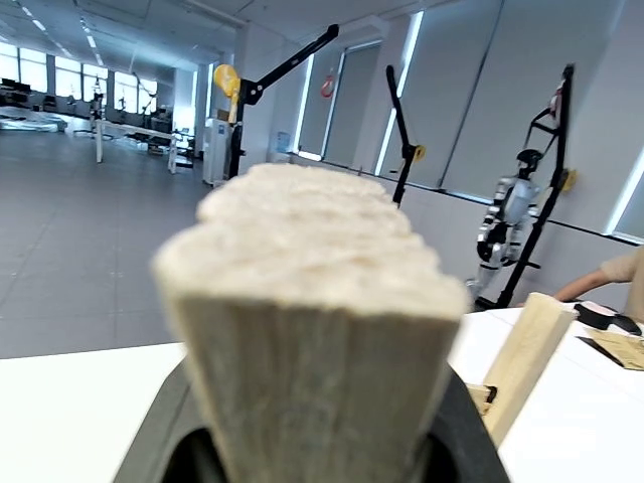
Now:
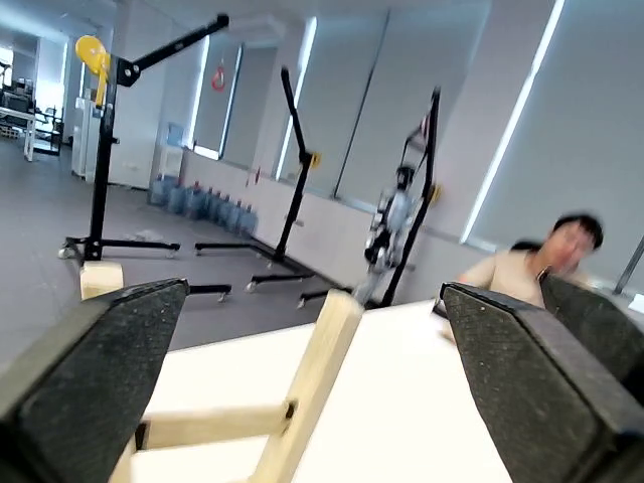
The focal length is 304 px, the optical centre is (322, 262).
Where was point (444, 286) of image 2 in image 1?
moved
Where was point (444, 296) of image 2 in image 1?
moved
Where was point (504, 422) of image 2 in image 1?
out of view
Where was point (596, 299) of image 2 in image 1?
out of view
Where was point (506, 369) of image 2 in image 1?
out of view
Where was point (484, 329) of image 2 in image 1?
out of view
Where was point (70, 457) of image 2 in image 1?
on the gripper
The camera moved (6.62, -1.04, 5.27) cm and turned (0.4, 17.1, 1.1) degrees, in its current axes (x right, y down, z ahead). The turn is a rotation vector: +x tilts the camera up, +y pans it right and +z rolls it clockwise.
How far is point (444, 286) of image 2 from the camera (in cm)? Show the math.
Match in image 1: it moved, so can't triangulate
Estimated depth ≈ 10.2 cm
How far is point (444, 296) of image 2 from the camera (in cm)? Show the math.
Match in image 1: it moved, so can't triangulate
Estimated depth ≈ 10.1 cm
